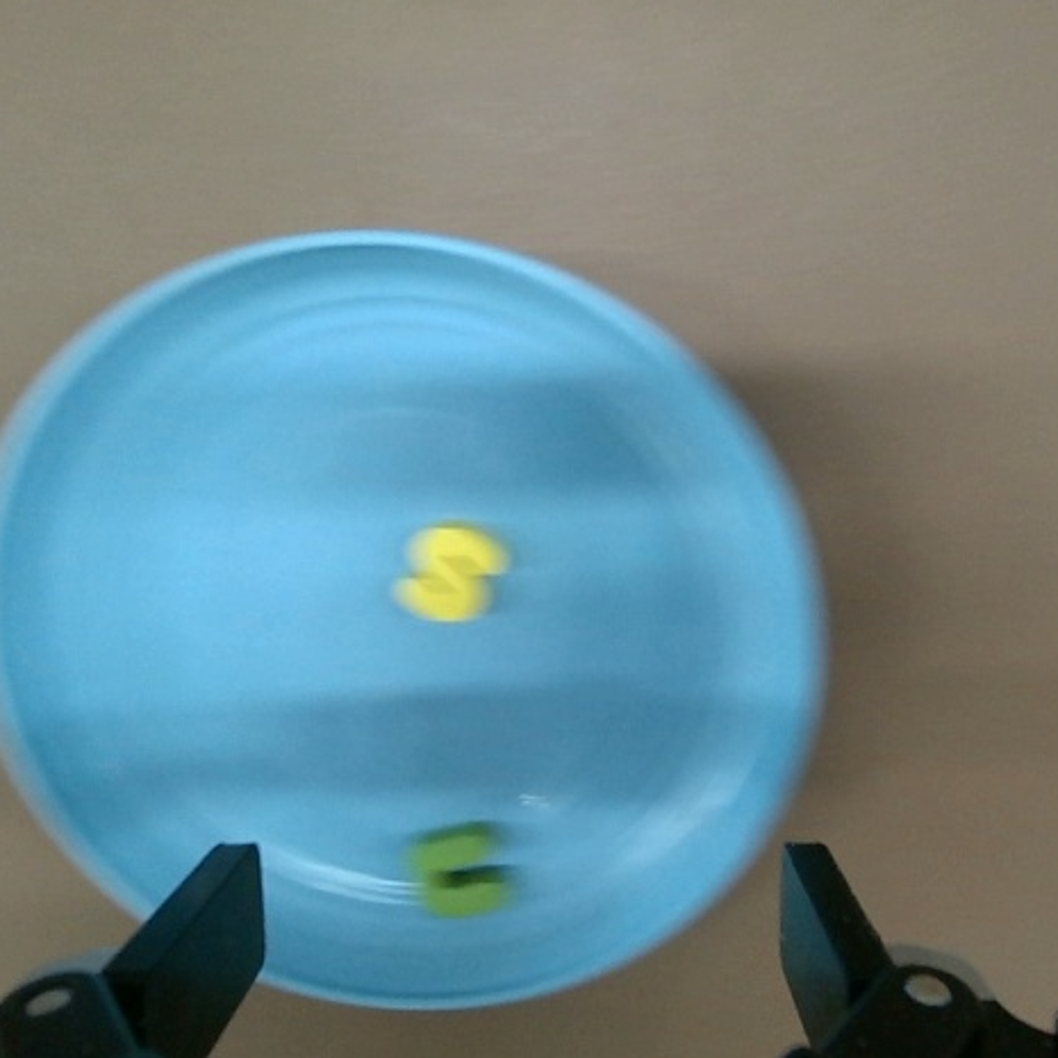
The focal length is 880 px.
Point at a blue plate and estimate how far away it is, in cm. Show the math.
Position in the image: (119, 428)
Edge pixels: (11, 418), (777, 814)
Span in the image = sqrt((777 - 11)**2 + (814 - 418)**2) = 862 px
True span ~ 19.9 cm
Distance = focal length * true span / span in the image = 880 * 19.9 / 862 = 20.3 cm
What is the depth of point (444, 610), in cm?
21.9
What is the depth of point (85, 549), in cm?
21.2
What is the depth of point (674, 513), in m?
0.213
